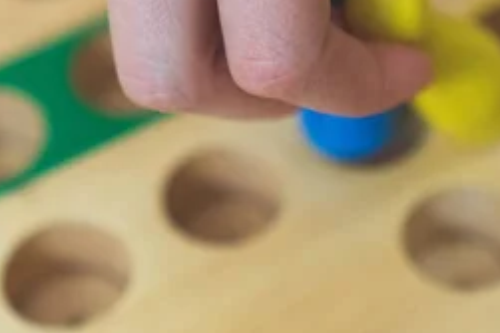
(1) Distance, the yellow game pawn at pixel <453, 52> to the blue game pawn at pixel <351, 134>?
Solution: Around 2.3 centimetres, point to point.
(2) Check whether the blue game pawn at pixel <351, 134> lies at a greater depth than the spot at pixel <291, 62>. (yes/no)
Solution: yes
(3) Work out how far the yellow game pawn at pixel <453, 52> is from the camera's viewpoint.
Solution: The depth is 36.8 centimetres.
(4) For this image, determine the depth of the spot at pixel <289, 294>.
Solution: The camera is 35.6 centimetres from the spot at pixel <289, 294>.
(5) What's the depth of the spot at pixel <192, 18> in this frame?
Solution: Estimated at 31.4 centimetres.
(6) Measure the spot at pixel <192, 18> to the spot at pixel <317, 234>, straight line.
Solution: approx 6.6 centimetres
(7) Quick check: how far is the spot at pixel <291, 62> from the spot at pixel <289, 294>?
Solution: Estimated: 6.0 centimetres.
